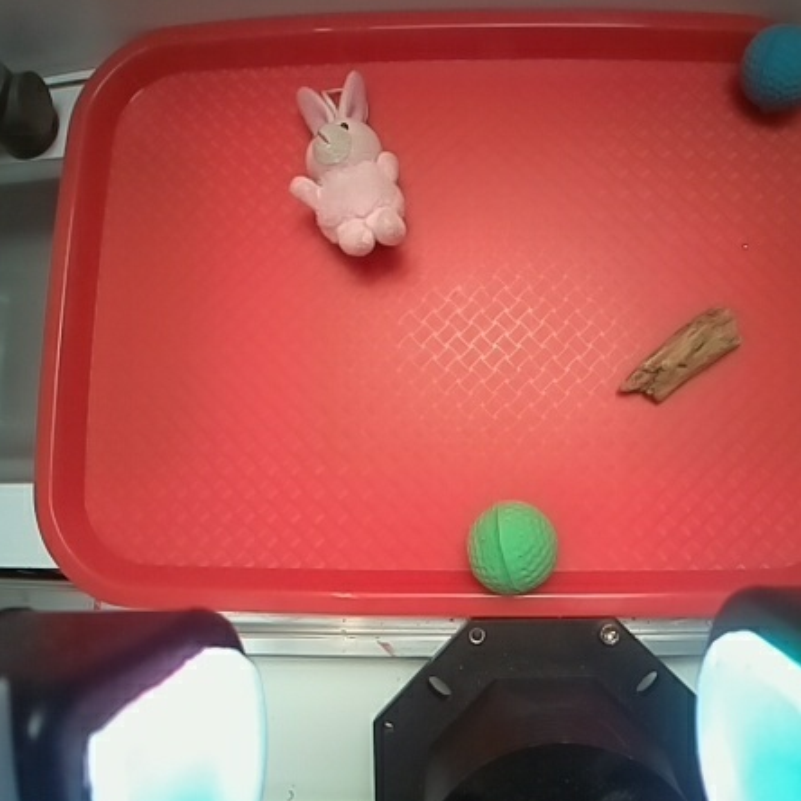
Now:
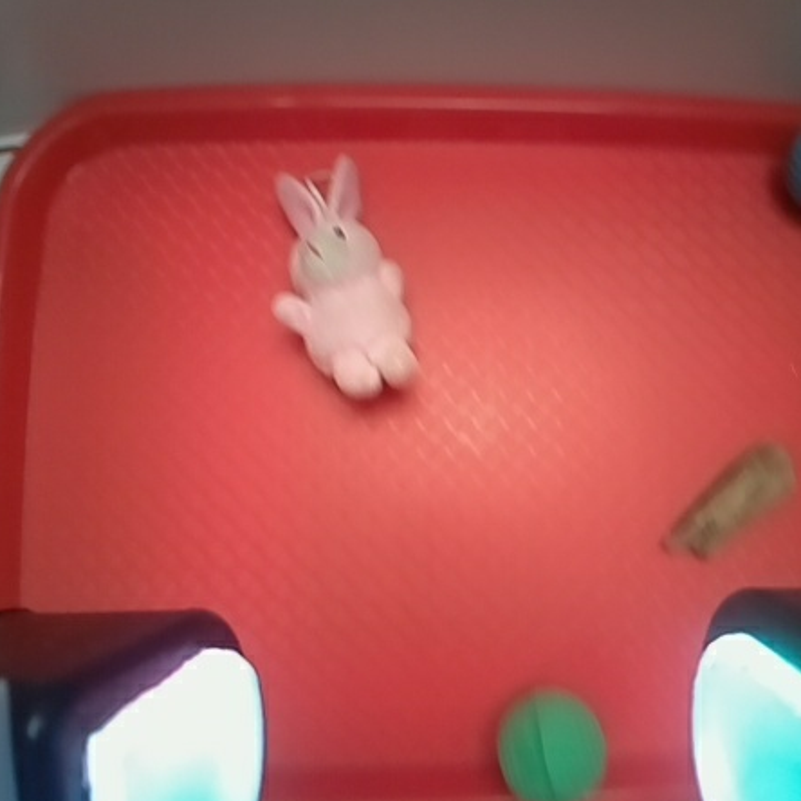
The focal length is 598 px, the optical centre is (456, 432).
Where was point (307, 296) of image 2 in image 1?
[318, 178]
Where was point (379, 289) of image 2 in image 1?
[376, 170]
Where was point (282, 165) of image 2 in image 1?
[304, 83]
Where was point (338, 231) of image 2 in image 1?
[344, 125]
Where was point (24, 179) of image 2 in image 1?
[95, 98]
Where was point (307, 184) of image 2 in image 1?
[323, 95]
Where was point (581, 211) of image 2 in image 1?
[555, 112]
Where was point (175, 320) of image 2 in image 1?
[216, 208]
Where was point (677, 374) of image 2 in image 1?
[636, 248]
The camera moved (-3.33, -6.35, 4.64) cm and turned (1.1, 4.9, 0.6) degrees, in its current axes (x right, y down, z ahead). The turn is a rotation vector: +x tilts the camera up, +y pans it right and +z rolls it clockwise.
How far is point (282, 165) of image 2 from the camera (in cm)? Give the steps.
Same point in image 1: (304, 83)
Lens distortion: too large to triangulate
Depth ≈ 26.7 cm
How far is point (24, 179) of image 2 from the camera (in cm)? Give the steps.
Same point in image 1: (95, 98)
Lens distortion: too large to triangulate
Depth ≈ 25.0 cm
